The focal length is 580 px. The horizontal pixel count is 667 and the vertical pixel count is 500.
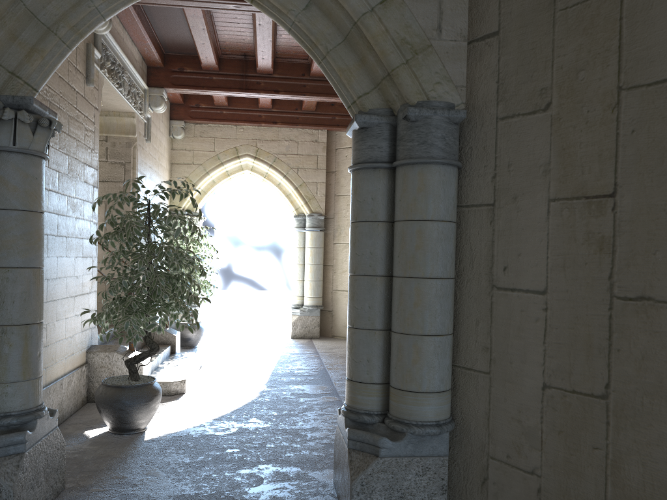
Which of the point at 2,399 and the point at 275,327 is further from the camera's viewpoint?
the point at 275,327

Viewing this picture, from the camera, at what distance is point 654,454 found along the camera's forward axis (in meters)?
1.79

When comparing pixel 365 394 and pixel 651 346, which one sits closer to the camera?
pixel 651 346

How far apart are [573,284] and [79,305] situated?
341 cm

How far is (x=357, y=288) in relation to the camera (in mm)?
2507

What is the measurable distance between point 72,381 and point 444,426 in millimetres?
2783

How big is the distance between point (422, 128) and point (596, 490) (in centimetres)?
147

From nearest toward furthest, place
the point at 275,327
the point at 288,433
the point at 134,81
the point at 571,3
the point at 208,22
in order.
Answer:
the point at 571,3, the point at 288,433, the point at 208,22, the point at 134,81, the point at 275,327

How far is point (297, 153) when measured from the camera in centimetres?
805

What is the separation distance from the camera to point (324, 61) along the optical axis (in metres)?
2.48

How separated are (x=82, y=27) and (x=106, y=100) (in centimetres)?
320

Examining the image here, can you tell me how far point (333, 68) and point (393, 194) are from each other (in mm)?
597

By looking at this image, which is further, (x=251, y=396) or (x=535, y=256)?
(x=251, y=396)

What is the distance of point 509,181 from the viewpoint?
2249 millimetres

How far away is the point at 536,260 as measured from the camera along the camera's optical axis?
2.15 meters

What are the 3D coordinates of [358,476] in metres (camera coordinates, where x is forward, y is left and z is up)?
(2.32, -0.10, -0.81)

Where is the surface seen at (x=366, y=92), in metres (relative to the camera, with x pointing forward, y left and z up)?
(2.46, -0.14, 0.79)

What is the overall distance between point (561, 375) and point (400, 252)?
77cm

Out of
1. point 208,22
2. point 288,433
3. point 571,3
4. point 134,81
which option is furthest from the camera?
point 134,81

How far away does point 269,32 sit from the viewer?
519cm

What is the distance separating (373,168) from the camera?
2.46 metres

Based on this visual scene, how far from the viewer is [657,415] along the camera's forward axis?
179 centimetres

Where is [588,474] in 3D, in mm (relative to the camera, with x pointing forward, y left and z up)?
(1974, -873, -676)
